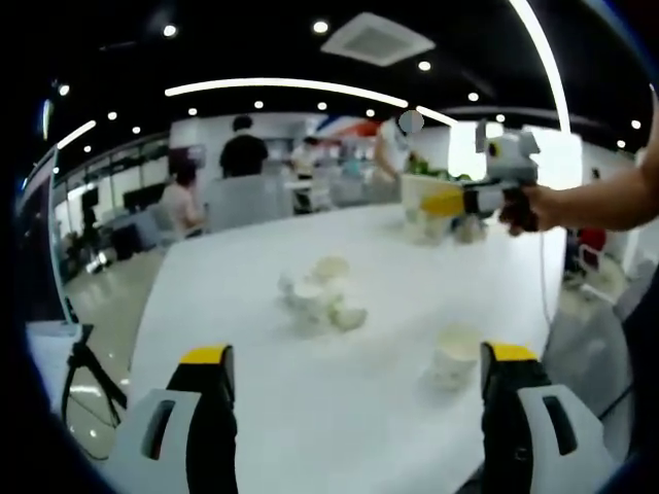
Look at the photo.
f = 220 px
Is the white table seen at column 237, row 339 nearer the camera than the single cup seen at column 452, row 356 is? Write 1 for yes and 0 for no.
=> 0
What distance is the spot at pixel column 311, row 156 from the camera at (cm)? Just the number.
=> 449.3
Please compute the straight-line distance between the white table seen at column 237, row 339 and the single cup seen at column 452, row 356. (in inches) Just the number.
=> 14.0
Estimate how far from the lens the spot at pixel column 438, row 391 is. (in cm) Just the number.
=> 25.3
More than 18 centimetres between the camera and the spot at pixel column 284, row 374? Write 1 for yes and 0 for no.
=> 1
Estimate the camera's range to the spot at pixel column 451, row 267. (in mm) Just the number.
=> 619
